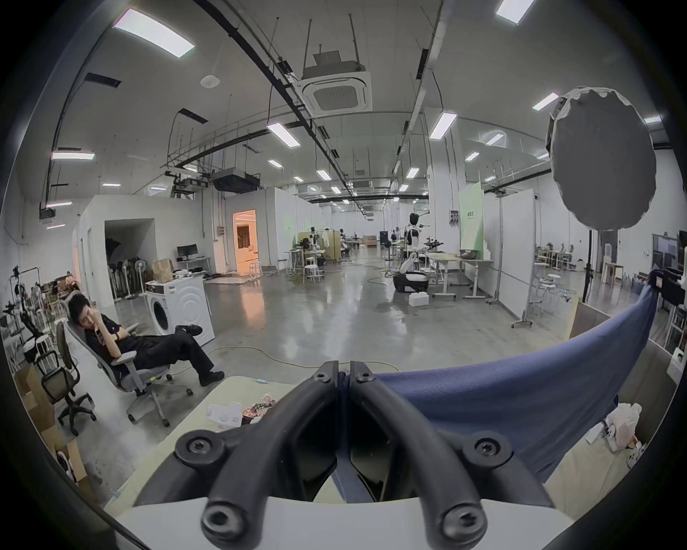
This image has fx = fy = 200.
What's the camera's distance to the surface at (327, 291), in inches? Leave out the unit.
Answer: 170.7
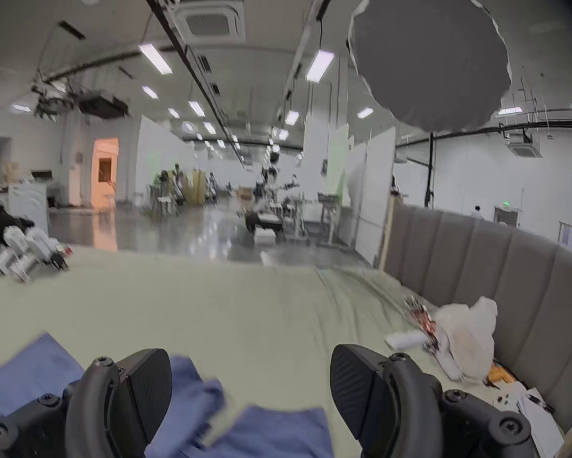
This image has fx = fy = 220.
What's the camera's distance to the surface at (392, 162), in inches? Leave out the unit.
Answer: 97.3
